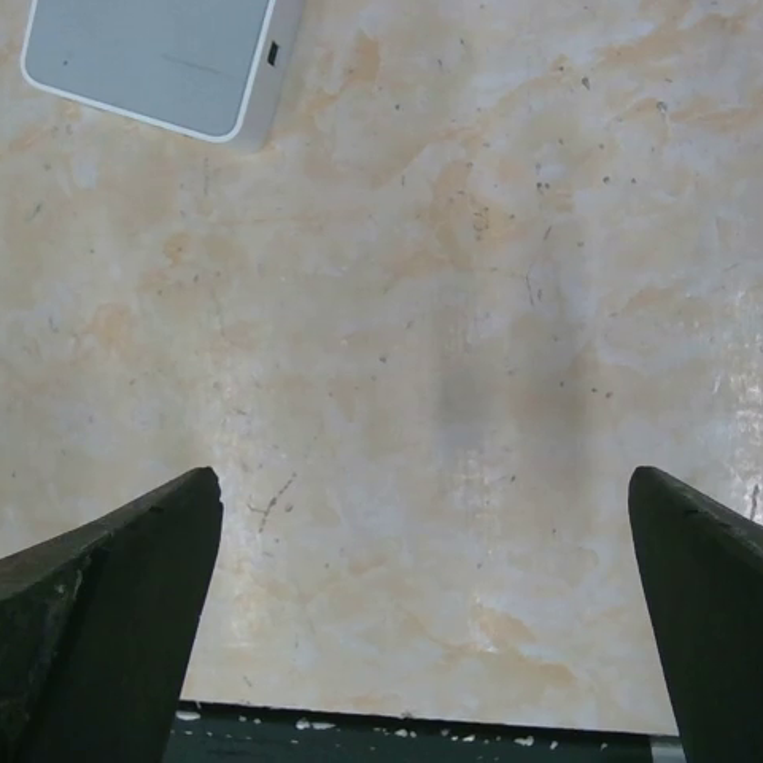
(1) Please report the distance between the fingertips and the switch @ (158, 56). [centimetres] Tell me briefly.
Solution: The straight-line distance between the gripper tips and the switch @ (158, 56) is 21.9 centimetres.
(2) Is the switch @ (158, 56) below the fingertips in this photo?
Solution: No.
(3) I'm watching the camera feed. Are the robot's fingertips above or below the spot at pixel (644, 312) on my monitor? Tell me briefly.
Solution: The robot's fingertips appear below the spot at pixel (644, 312) in the image.
